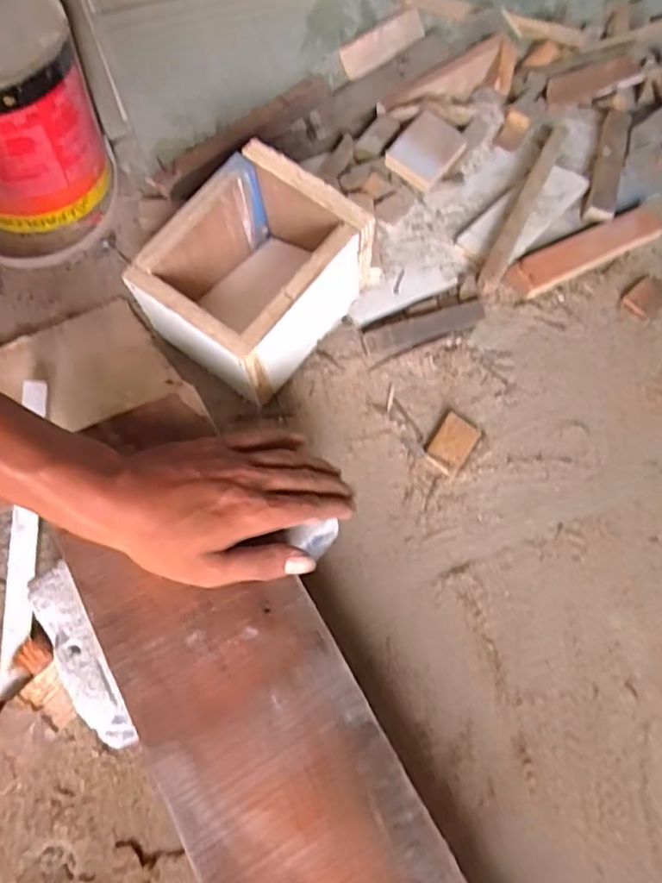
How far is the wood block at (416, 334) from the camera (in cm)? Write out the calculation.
Opposite edges: (364, 347), (485, 311)
Actual size ~ 11.9 cm
Size in the image = sqrt((485 - 364)**2 + (347 - 311)**2) = 126 px
Focal length ~ 620 px
Depth = focal length * actual size / size in the image = 620 * 11.9 / 126 = 58.6 cm
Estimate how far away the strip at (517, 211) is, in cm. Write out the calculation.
Opposite edges: (563, 127), (480, 295)
Actual size ~ 19.6 cm
Size in the image = sqrt((563 - 480)**2 + (295 - 127)**2) = 187 px
Depth = focal length * actual size / size in the image = 620 * 19.6 / 187 = 65.0 cm
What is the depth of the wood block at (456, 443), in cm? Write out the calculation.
Opposite edges: (467, 419), (436, 468)
Actual size ~ 5.0 cm
Size in the image = sqrt((467 - 436)**2 + (468 - 419)**2) = 58 px
Depth = focal length * actual size / size in the image = 620 * 5.0 / 58 = 53.4 cm
